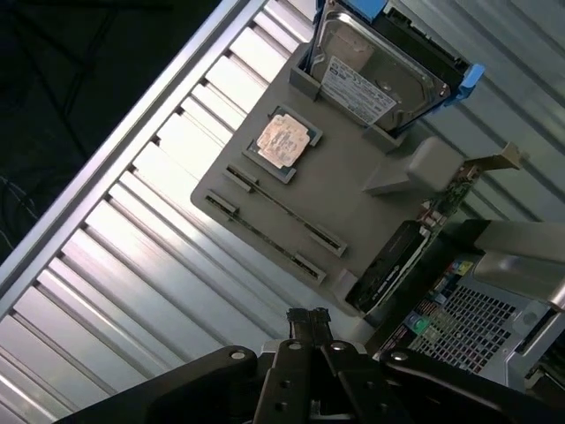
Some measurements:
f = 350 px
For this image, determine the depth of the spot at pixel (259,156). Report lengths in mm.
351 mm
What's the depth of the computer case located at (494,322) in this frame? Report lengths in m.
0.251 m
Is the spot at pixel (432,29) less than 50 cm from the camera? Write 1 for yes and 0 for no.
1
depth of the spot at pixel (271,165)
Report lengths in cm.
35.2 cm
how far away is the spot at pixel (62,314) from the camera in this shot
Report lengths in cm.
37.1 cm
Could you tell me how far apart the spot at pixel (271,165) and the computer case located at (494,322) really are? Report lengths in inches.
9.2 in
